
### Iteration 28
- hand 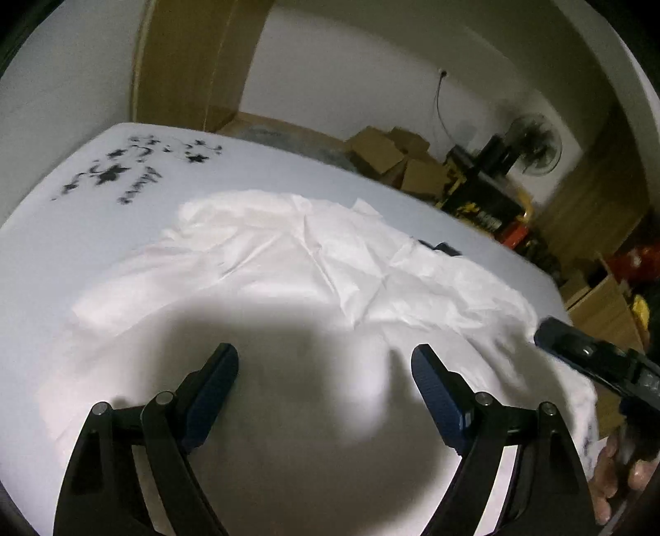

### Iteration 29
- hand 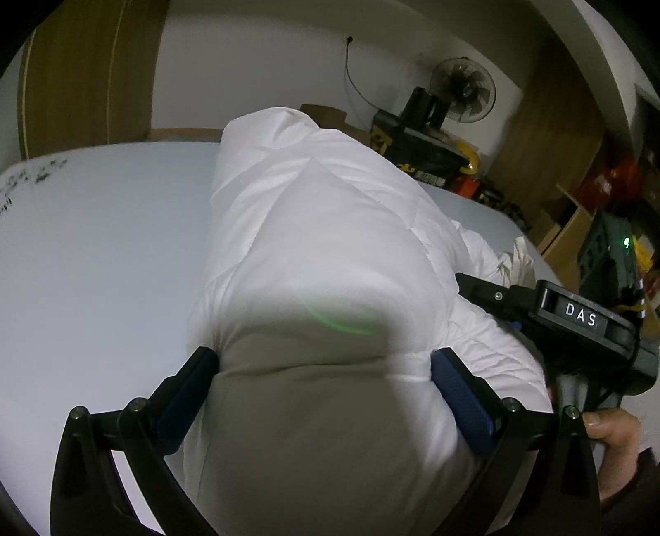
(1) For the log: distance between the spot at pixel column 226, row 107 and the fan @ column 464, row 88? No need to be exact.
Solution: 57 inches
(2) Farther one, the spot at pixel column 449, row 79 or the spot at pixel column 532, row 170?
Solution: The spot at pixel column 532, row 170
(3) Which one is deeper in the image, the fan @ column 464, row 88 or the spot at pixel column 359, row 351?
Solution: The fan @ column 464, row 88
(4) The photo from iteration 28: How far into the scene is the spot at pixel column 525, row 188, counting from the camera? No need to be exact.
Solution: 67 inches
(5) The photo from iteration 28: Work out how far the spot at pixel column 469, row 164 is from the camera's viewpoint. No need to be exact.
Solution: 52 inches
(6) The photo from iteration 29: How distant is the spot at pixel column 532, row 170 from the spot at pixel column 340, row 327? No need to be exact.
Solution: 91 inches
